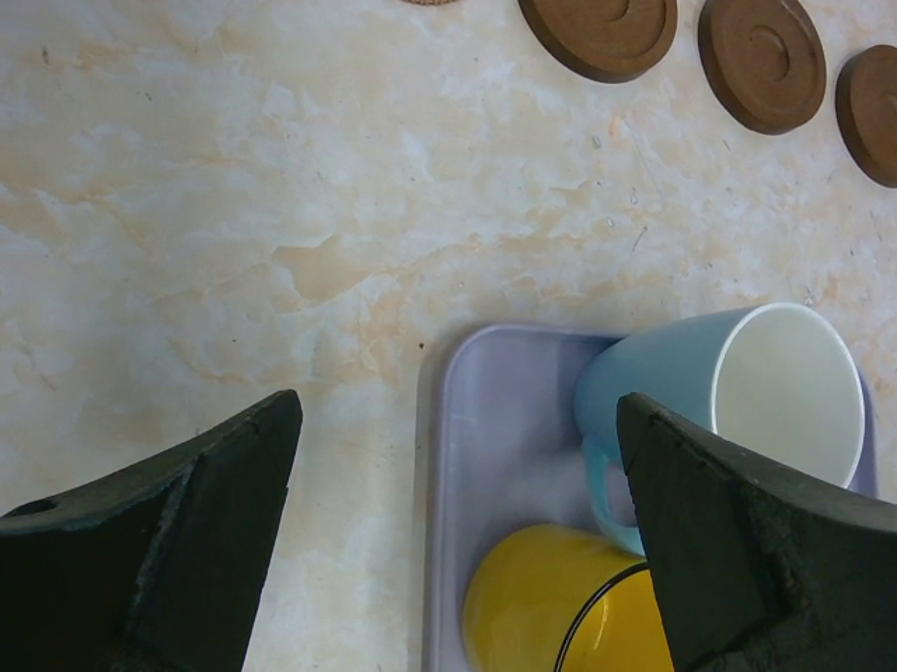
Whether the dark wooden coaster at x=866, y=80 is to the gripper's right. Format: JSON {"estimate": true}
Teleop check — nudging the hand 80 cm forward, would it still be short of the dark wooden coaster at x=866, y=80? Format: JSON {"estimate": false}
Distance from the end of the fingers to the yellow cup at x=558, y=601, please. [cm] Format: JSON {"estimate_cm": 9.4}
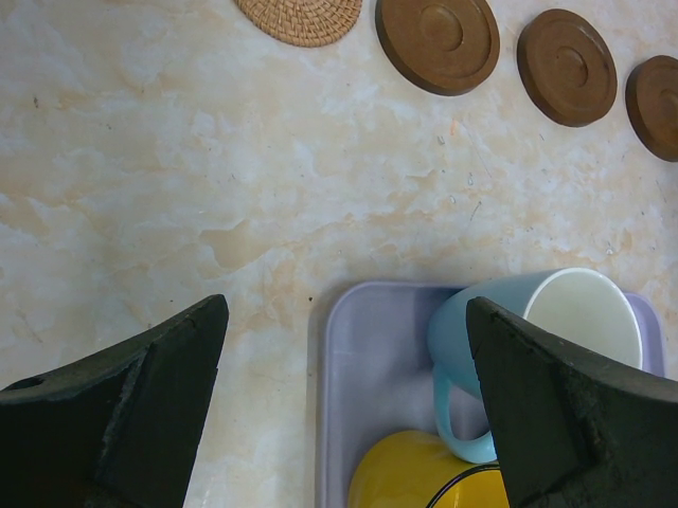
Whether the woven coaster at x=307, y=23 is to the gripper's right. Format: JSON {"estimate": false}
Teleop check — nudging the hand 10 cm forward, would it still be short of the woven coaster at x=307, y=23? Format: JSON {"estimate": true}
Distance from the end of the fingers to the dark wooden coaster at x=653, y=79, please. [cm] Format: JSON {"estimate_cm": 44.4}
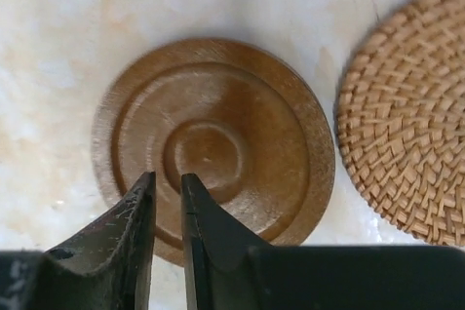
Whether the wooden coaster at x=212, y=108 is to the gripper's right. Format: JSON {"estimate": true}
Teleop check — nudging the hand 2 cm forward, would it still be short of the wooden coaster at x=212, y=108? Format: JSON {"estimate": true}
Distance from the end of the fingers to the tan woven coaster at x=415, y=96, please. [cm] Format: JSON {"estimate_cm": 10.2}
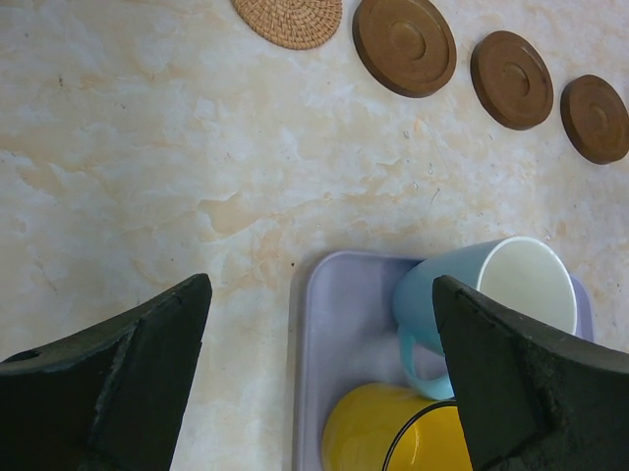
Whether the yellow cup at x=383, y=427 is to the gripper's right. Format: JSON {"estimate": true}
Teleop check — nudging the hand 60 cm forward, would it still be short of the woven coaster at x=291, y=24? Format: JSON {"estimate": false}
